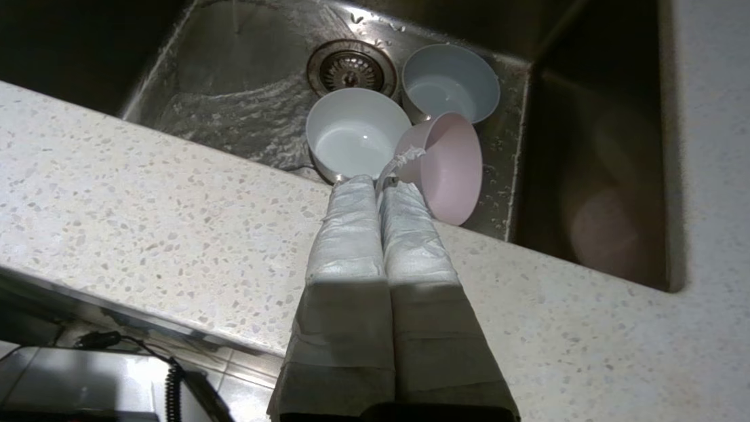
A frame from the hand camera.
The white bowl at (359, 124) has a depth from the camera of 0.542 metres.
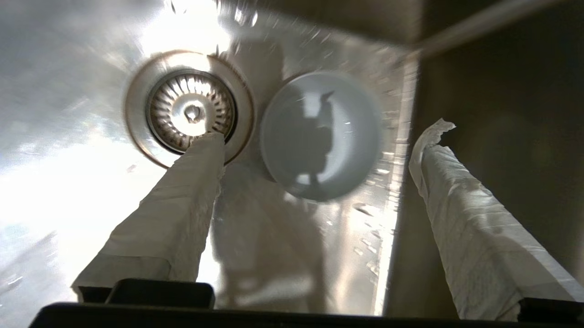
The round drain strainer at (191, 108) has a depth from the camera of 0.294 metres.
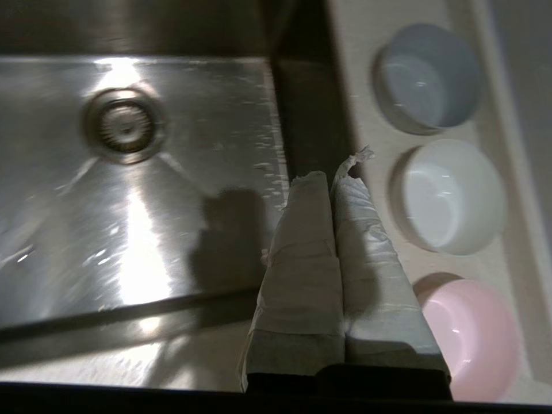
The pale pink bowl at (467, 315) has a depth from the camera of 0.389 metres.
